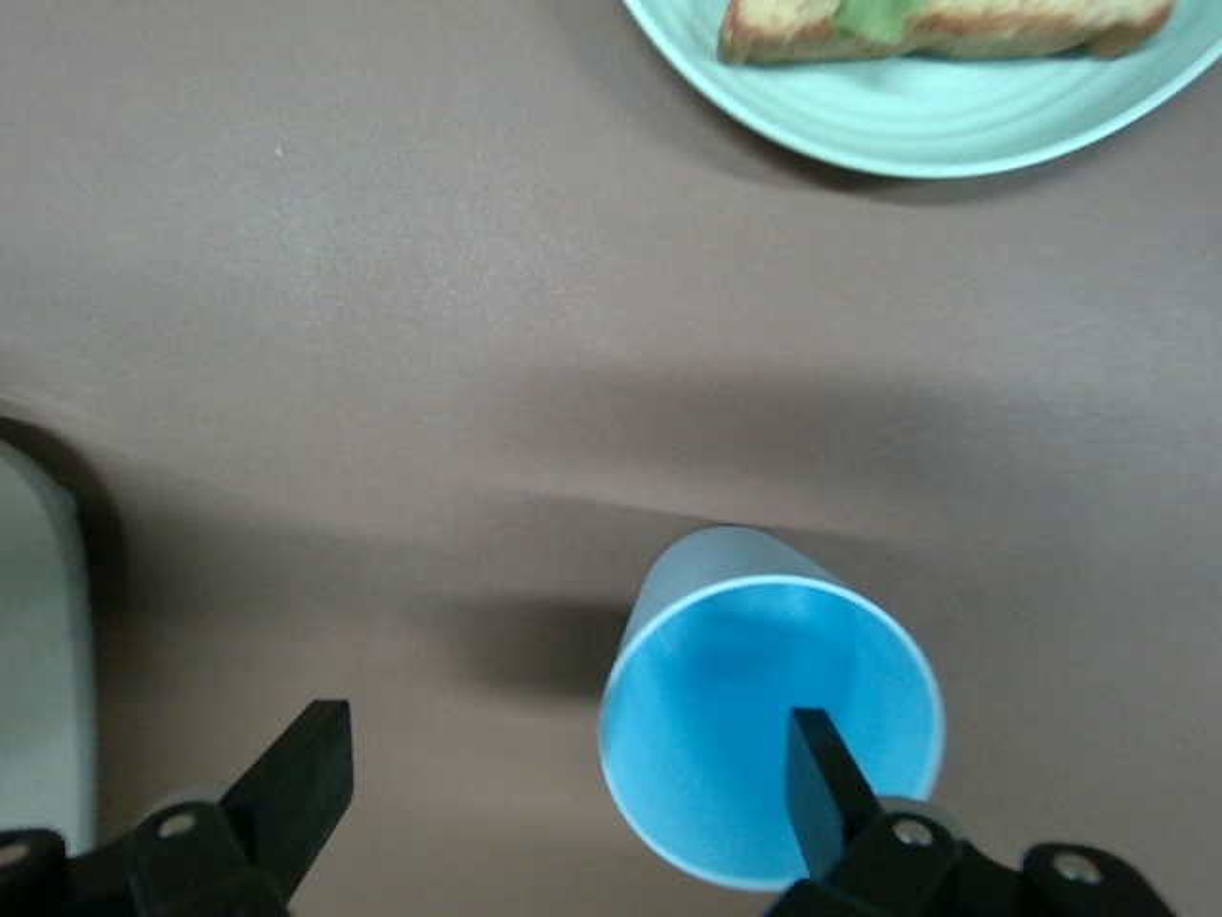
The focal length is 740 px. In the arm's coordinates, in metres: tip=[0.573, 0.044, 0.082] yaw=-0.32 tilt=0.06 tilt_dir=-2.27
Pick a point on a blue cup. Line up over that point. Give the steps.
Blue cup: pixel (745, 631)
Going straight down, the gripper lands at: (591, 616)
Error right in the picture ≈ 0.051 m
Error up in the picture ≈ -0.005 m
Picture right, in the arm's axes = (cos(yaw), sin(yaw)) = (cos(-0.32), sin(-0.32)) = (0.949, -0.315)
Picture up, in the arm's axes = (-sin(yaw), cos(yaw)) = (0.315, 0.949)
Move = error right × picture right + error up × picture up = 0.051 × (0.949, -0.315) + (-0.005) × (0.315, 0.949) = (0.047, -0.021) m
Goal = tip + move = (0.573, 0.044) + (0.047, -0.021) = (0.620, 0.023) m
Length of the move = √(0.047² + (-0.021)²) = 0.051 m
Already lined up (within 0.02 m)? 0.051 ≥ 0.02, so no
